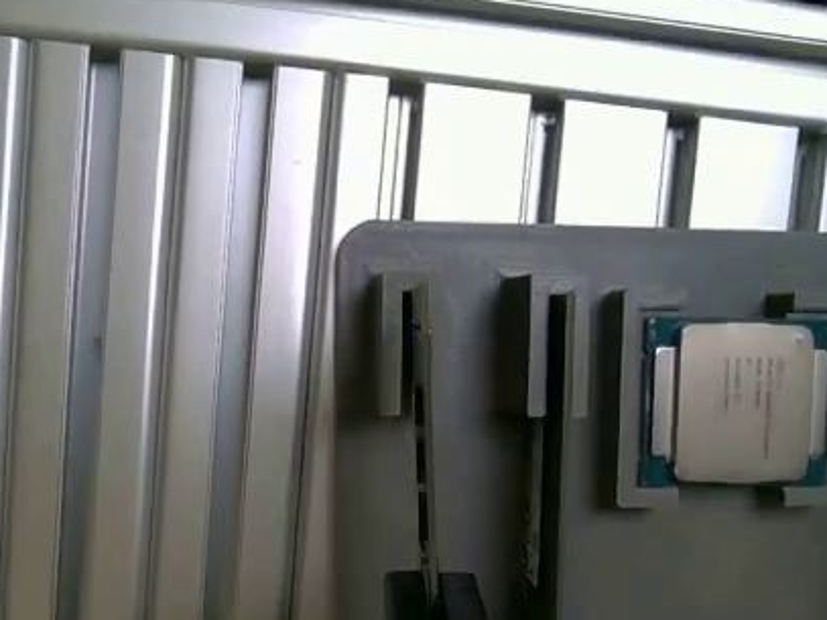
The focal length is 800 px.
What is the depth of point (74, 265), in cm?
21.5
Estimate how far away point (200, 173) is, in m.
0.216
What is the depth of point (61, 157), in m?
0.213
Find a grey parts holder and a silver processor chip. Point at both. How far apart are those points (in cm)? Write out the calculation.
Grey parts holder: at (742, 586), depth ≈ 22.7 cm
Silver processor chip: at (742, 417), depth ≈ 21.0 cm
Offset in the image plane ≈ 5.0 cm
Depth offset = 22.7 - 21.0 = 1.7 cm
Total distance = sqrt(offset in the image plane^2 + depth offset^2) = sqrt(5.0^2 + 1.7^2) = 5.3 cm
